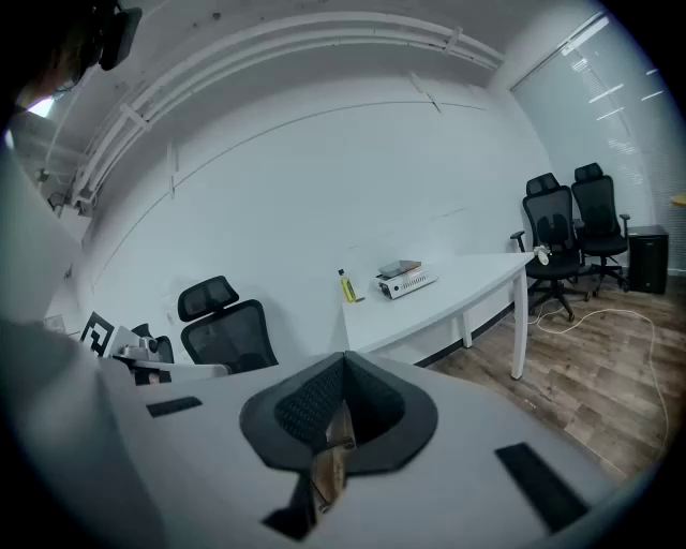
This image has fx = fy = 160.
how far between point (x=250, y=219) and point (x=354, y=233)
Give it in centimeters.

71.6 centimeters

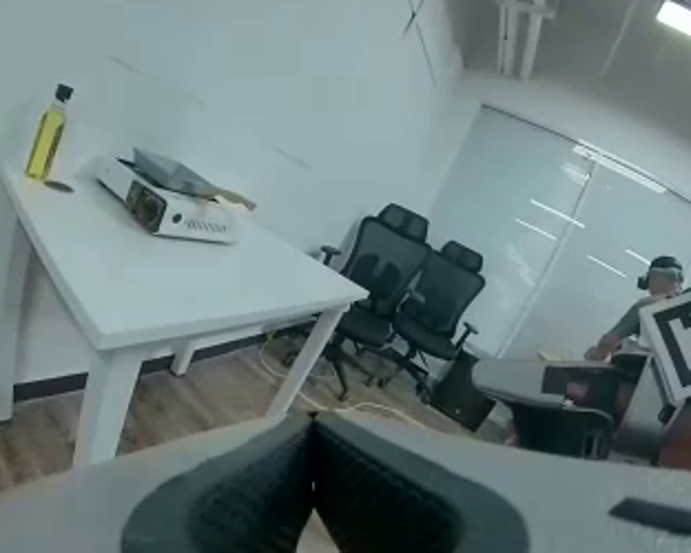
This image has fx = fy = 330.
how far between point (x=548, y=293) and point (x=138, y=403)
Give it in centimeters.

289.1 centimeters

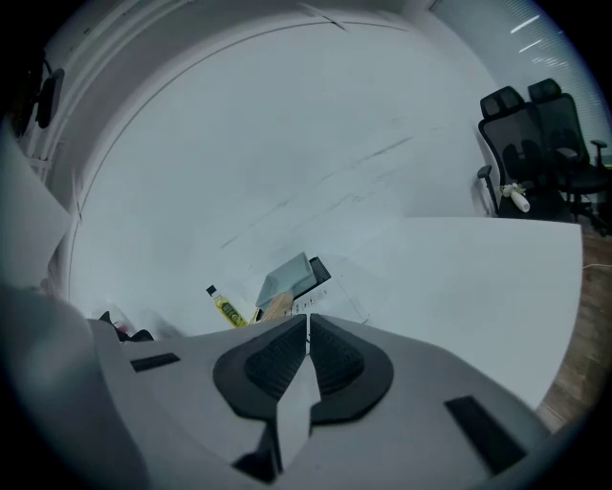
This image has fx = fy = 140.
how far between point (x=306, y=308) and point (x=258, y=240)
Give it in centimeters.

36.5 centimeters

